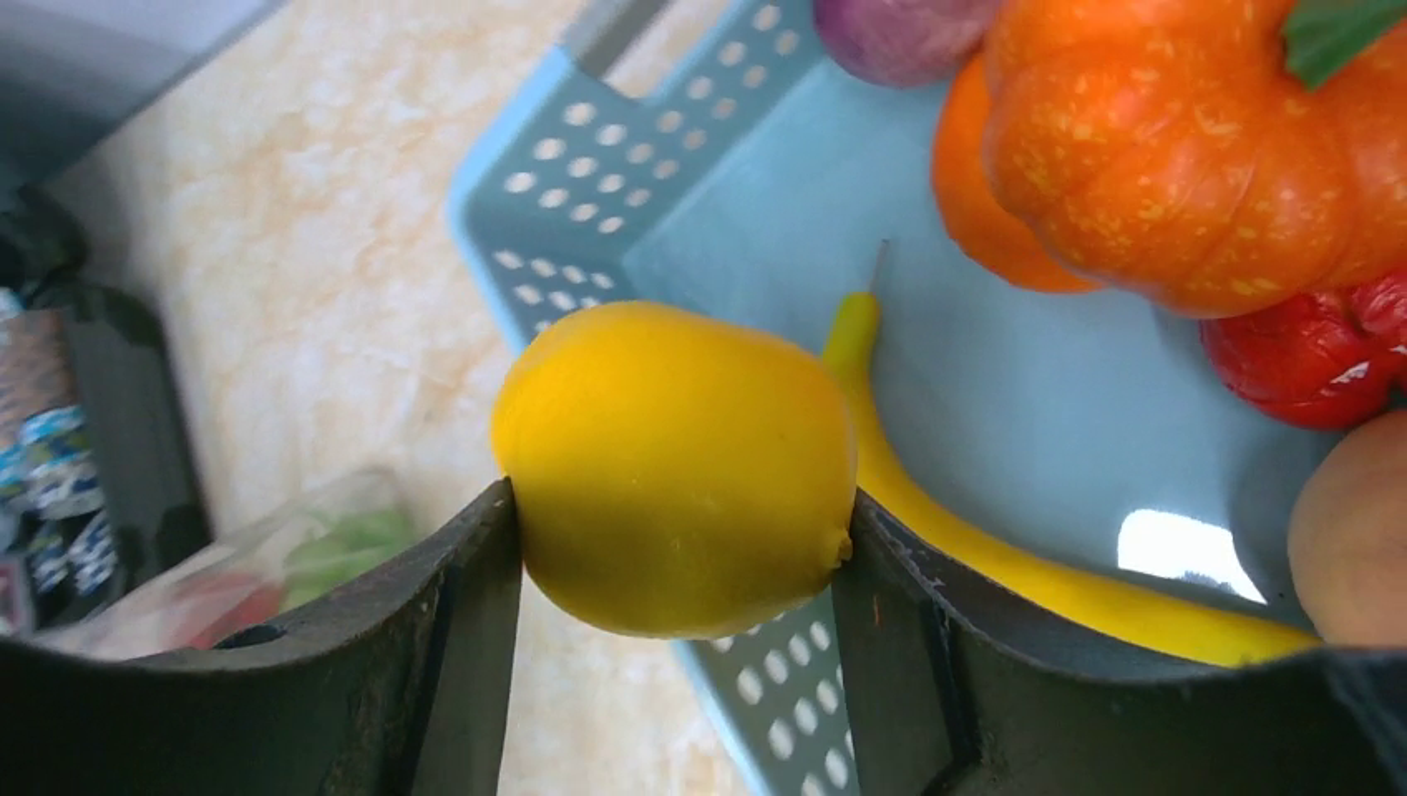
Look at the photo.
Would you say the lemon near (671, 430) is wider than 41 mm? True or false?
true

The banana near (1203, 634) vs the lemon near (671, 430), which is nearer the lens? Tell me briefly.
Looks like the lemon.

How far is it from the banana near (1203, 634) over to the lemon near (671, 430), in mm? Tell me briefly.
Best guess: 147 mm.

